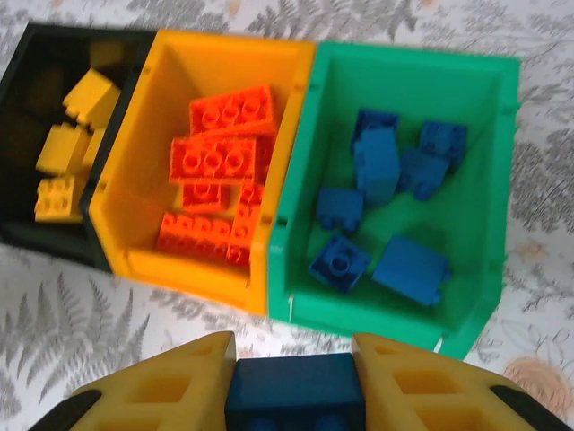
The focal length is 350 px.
### When you look at this picture and think about how far things are from the camera, which would you say is nearer, the blue brick @ (409, 268) or the yellow-orange bin?
The blue brick.

